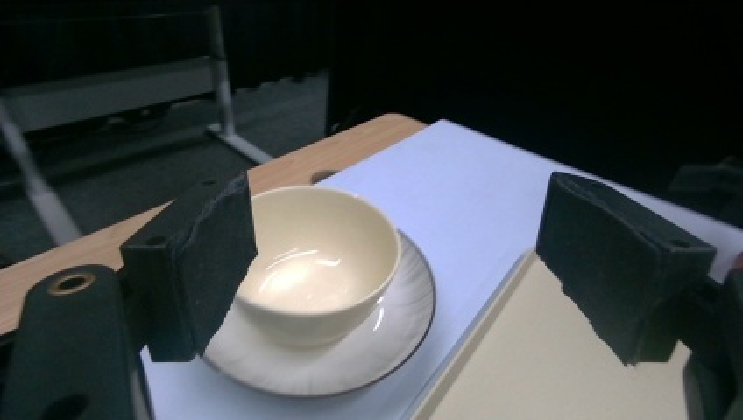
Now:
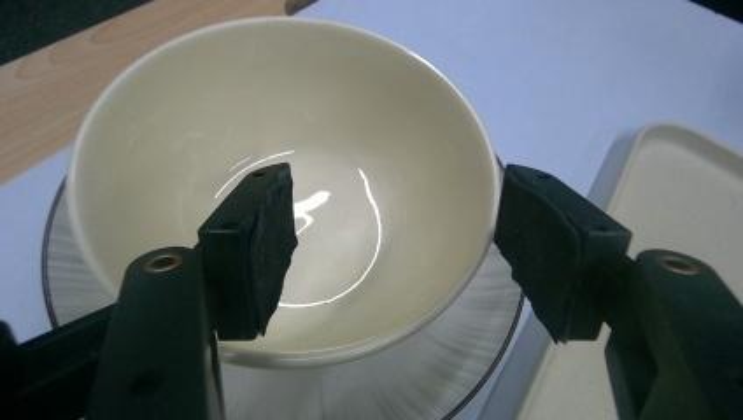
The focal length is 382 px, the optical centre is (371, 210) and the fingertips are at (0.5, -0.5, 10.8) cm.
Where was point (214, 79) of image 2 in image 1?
[266, 217]
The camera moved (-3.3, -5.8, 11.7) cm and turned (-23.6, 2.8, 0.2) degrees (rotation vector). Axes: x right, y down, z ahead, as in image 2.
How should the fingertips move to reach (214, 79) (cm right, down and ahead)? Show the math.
In image 1: (266, 217)
Lens distortion: small
With the camera's turn undone = (266, 217) rotated by (23.6, -2.8, -0.2) degrees = (235, 51)
Shift in y = 51 - 79 = -28 px
Pixels from centre = 51 - 210 = -159 px
Depth = (focal length * move down - pixels from centre * move ahead) / shift = (382 * (-5.8) - (-159) * 11.7) / (-28) = (-2215.6 - (-1860.3)) / (-28) = -355.3 / (-28) = 12.7 cm
Right of the camera = (x - centre x) * depth / focal length = (214 - 371) * 12.7 / 382 = -5.2 cm
Down from the camera = (y - centre y) * depth / focal length = (79 - 210) * 12.7 / 382 = -4.4 cm
Offset = (right, down, depth) - fingertips = (-5.2, -4.4, 12.7) - (0.5, -0.5, 10.8) = (-5.7, -3.9, 1.9) cm
Would closing now pinch that exact spot? no
